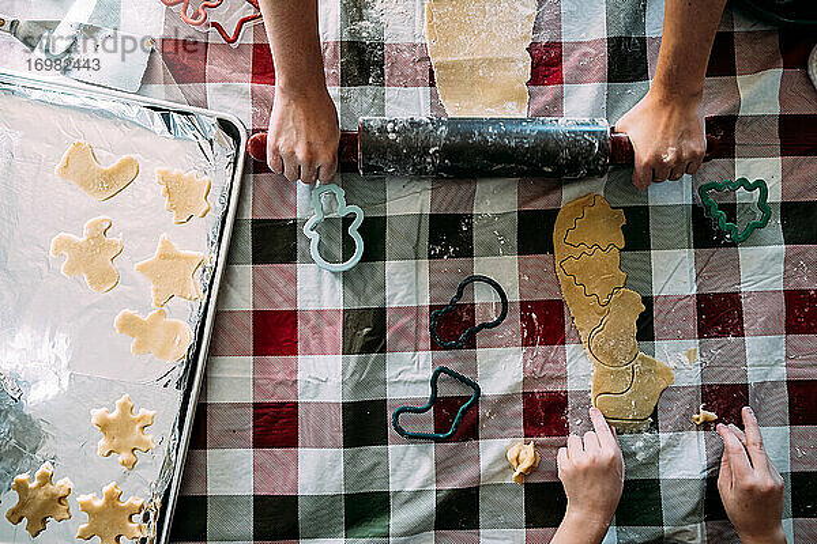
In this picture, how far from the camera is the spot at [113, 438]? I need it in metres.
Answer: 1.26 m.
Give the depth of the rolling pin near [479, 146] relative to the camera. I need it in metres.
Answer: 1.24 m.
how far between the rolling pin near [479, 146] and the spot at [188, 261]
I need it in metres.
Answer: 0.31 m.
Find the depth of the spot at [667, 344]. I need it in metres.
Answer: 1.29 m.
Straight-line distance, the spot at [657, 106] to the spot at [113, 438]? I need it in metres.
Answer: 0.61 m.
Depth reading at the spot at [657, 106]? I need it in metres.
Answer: 1.25 m.
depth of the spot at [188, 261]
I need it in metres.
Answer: 1.28 m.
